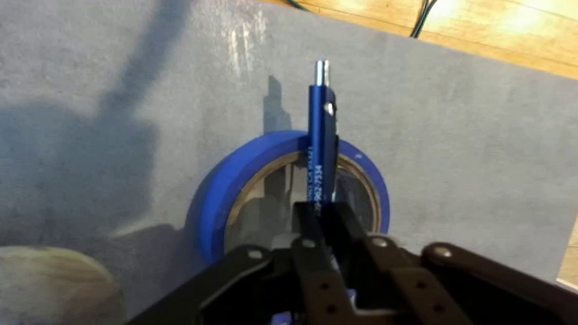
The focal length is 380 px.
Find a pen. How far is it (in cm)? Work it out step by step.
Position in the image: (322, 138)
Edge pixels: (322, 205), (324, 60)
Size in pixels = √((324 - 322)² + (205 - 60)²) = 145 px
Real size ≈ 6.2 cm
Distance from the camera = focal length · real size / size in pixels = 380 · 6.2 / 145 = 16.2 cm
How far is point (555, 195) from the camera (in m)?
0.269
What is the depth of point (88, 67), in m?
0.164
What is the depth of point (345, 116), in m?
0.205
